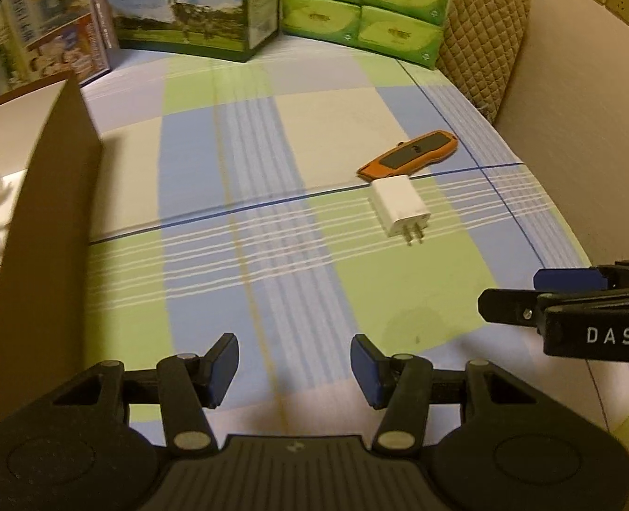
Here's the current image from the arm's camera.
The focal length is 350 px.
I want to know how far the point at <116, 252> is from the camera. Close to 11.3 inches.
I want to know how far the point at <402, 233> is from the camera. Close to 12.8 inches.
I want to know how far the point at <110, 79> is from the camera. Close to 17.0 inches.
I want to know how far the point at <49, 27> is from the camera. Close to 11.8 inches.
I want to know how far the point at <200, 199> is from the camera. Close to 12.8 inches.
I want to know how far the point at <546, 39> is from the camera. Close to 24.8 inches.
